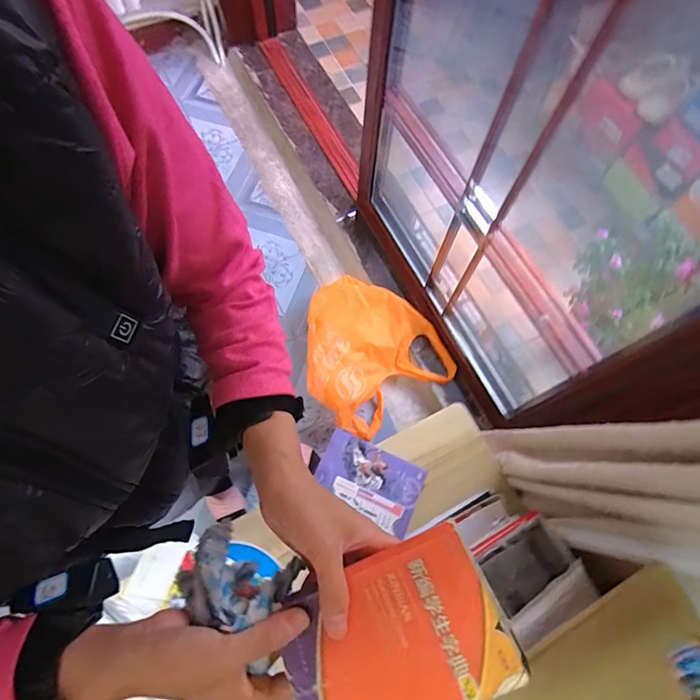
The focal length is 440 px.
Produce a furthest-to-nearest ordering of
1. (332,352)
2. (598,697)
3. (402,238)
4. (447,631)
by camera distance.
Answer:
(402,238)
(332,352)
(598,697)
(447,631)

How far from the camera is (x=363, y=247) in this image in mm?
1632

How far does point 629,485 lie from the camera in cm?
53.5

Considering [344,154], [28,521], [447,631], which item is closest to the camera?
[28,521]

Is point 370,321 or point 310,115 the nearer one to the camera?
point 370,321

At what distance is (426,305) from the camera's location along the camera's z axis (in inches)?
57.63

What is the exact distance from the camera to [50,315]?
211 mm

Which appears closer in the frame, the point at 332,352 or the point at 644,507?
the point at 644,507

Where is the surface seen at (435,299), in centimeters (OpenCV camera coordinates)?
(28.1, -16.7, 144.3)

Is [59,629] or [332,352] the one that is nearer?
[59,629]

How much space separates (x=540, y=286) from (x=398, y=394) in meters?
0.617

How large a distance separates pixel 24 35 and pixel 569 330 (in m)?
0.973

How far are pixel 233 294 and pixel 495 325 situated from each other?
1315 millimetres

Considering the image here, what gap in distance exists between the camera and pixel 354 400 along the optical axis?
4.332 ft

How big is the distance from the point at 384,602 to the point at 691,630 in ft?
1.344

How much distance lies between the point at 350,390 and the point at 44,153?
1190 mm

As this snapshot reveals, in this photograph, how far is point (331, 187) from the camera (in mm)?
1696

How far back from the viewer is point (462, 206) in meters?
1.095

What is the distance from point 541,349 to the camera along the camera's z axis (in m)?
1.482

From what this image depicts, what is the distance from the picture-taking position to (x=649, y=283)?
3.897ft

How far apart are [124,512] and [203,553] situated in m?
0.161

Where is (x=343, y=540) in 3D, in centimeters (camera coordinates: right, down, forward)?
(-0.5, 13.9, 32.0)

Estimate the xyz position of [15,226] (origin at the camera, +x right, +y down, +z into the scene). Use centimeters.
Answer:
(-14.2, -5.2, 18.7)
